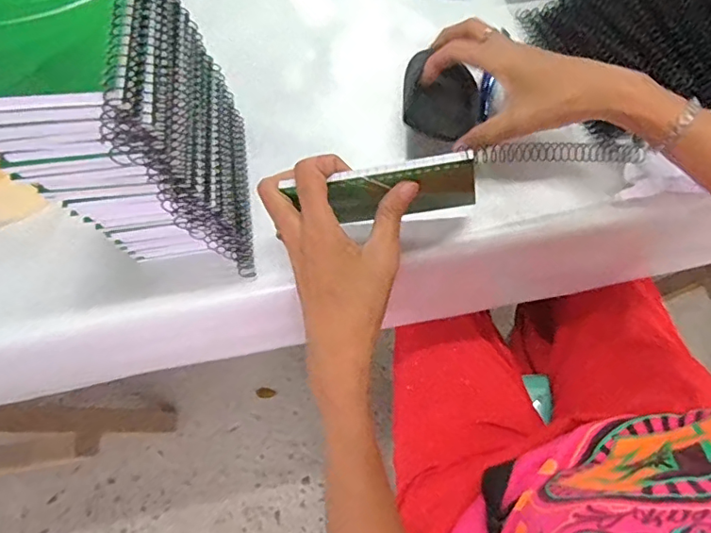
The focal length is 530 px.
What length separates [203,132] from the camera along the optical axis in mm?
373

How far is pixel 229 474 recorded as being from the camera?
3.694ft

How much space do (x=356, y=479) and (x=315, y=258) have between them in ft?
0.45

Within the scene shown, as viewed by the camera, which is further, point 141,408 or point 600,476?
point 141,408

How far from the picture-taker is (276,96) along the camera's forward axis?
495mm

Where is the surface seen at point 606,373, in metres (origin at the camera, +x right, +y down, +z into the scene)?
(0.260, 0.110, 0.531)

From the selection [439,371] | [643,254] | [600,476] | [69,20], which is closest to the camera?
[69,20]

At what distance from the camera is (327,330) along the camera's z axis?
337 millimetres

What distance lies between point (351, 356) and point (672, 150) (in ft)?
0.88

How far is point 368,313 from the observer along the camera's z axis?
1.119 feet

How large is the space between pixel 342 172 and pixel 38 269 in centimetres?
26.0

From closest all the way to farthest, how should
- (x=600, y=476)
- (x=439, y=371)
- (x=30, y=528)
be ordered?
(x=600, y=476)
(x=439, y=371)
(x=30, y=528)

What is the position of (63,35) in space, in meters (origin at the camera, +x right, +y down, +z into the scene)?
(-0.145, -0.116, 0.275)

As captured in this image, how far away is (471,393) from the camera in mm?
568

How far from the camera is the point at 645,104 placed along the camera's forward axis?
0.35m

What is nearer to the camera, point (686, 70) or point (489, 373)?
point (686, 70)

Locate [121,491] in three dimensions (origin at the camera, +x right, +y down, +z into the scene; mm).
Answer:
(-448, 434, 1091)

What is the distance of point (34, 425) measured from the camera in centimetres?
91.5

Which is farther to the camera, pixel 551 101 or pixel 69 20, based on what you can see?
pixel 551 101

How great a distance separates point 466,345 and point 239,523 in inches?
27.60

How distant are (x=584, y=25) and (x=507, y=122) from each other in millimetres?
158

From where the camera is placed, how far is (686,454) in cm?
29.5
